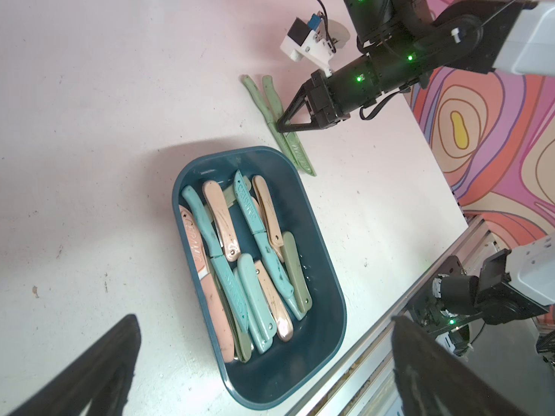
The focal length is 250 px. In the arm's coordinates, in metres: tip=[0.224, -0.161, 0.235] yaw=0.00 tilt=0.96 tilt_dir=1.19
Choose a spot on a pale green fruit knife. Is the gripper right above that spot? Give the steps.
Pale green fruit knife: pixel (295, 147)
Where the gripper would land: (168, 308)
Error right in the image ~ 0.169 m
Error up in the image ~ 0.225 m
Image right, in the arm's axes = (cos(yaw), sin(yaw)) = (cos(0.00), sin(0.00)) = (1.000, 0.000)
Image up, in the arm's axes = (-sin(yaw), cos(yaw)) = (0.000, 1.000)
Move = error right * image right + error up * image up = 0.169 * (1.000, 0.000) + 0.225 * (0.000, 1.000) = (0.169, 0.225) m
Goal = tip + move = (0.224, -0.161) + (0.169, 0.225) = (0.393, 0.064) m
Length of the move = sqrt(0.169**2 + 0.225**2) = 0.281 m
Lined up (within 0.02 m)? 0.281 >= 0.02, so no
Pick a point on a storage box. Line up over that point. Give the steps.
Storage box: pixel (290, 375)
Where the gripper would land: (168, 308)
Error right in the image ~ 0.122 m
Error up in the image ~ -0.060 m
Image right, in the arm's axes = (cos(yaw), sin(yaw)) = (cos(0.00), sin(0.00)) = (1.000, 0.000)
Image up, in the arm's axes = (-sin(yaw), cos(yaw)) = (0.000, 1.000)
Move = error right * image right + error up * image up = 0.122 * (1.000, 0.000) + (-0.060) * (0.000, 1.000) = (0.122, -0.060) m
Goal = tip + move = (0.224, -0.161) + (0.122, -0.060) = (0.346, -0.221) m
Length of the move = sqrt(0.122**2 + (-0.060)**2) = 0.136 m
Already lined up (within 0.02 m)? 0.136 >= 0.02, so no
